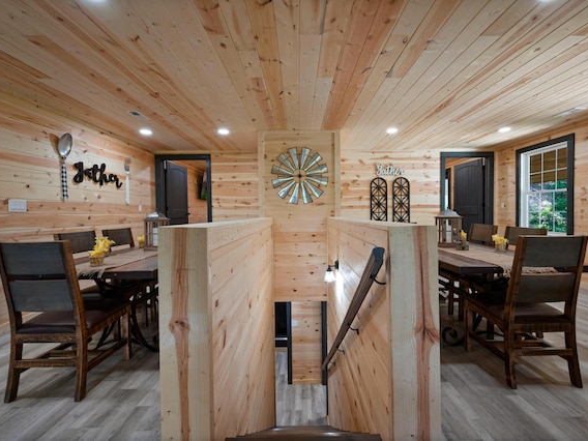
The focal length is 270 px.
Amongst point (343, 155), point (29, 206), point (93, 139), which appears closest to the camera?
point (29, 206)

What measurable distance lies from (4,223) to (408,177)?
595cm

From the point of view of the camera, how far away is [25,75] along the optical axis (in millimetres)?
2456

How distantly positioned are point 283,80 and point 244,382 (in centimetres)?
243

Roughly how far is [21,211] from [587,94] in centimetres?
623

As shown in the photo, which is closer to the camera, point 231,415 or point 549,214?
point 231,415

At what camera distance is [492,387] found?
74.5 inches

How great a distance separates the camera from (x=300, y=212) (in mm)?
3870

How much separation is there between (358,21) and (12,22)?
7.16ft

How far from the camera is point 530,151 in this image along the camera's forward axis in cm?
472

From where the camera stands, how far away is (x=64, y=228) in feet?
11.1

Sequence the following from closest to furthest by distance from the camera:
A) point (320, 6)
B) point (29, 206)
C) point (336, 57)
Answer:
1. point (320, 6)
2. point (336, 57)
3. point (29, 206)

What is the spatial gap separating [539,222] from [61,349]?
6.80 meters

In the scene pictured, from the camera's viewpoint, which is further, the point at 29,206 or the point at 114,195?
the point at 114,195

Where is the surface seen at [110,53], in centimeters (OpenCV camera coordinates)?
(-137, -125, 207)

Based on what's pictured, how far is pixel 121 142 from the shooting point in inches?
177

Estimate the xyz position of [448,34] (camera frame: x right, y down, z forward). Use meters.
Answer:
(1.07, -1.27, 1.81)

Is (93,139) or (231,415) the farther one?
(93,139)

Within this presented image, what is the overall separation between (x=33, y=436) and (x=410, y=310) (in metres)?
2.19

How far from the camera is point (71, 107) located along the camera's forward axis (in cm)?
316

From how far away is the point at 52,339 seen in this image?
182cm

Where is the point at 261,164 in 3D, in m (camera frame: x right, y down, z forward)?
(-0.46, -0.82, 3.91)

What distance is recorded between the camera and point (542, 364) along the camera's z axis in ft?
6.98
